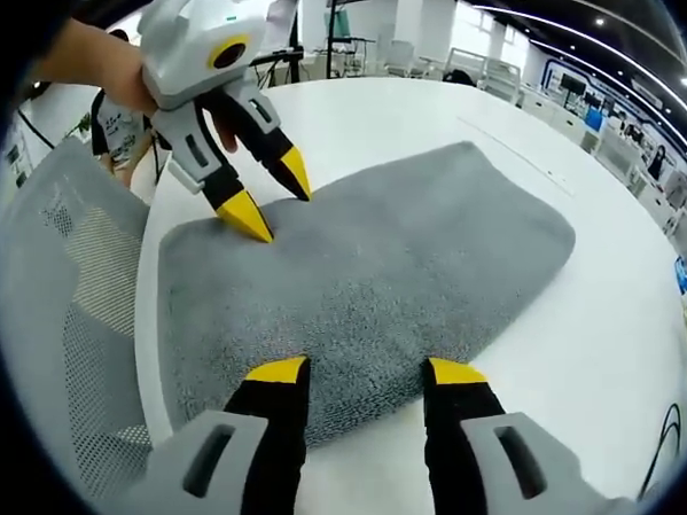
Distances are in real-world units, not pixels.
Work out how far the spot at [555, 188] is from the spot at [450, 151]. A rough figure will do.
0.22 m
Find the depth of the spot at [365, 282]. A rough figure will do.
0.15 m
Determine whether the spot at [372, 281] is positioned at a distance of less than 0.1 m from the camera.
no
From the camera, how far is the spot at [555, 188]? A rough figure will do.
0.27 m
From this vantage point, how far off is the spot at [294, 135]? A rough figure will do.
0.33 m
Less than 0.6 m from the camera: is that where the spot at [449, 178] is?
yes
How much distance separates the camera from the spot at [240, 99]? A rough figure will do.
0.14 m
